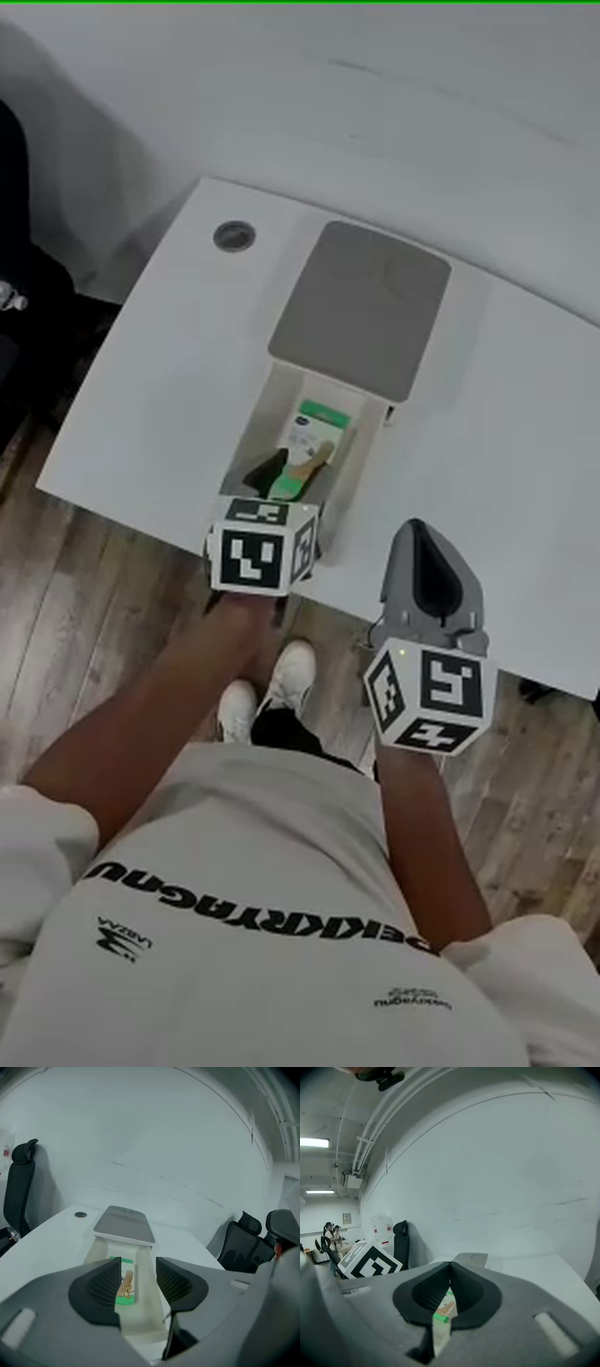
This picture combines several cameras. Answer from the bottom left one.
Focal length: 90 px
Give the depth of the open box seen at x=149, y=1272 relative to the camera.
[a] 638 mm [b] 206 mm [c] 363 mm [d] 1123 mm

b

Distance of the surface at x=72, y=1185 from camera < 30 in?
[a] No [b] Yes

b

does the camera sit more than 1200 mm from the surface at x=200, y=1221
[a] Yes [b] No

b

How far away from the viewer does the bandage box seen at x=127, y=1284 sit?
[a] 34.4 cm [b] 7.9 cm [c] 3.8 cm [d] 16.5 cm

d

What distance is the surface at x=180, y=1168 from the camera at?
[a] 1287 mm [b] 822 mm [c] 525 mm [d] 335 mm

c

